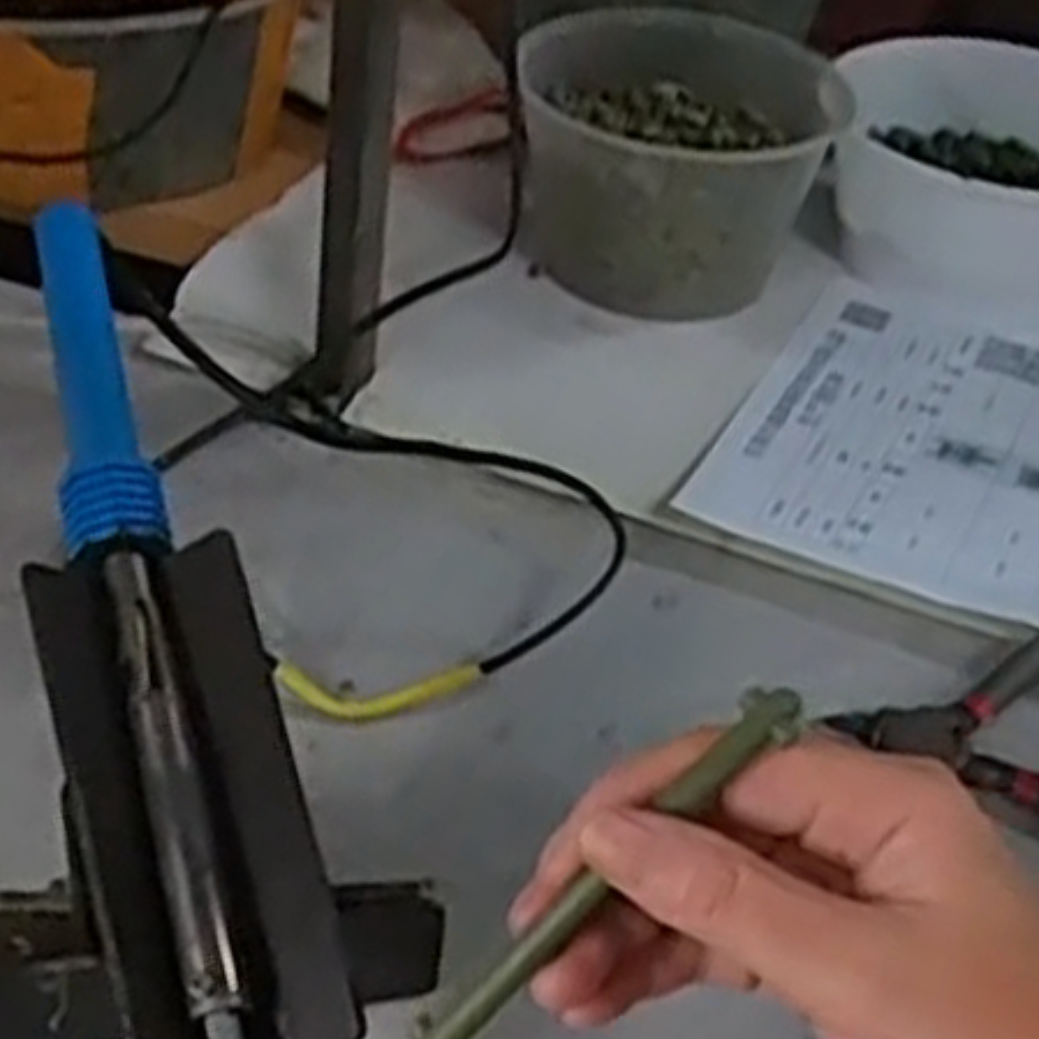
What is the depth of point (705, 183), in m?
0.729
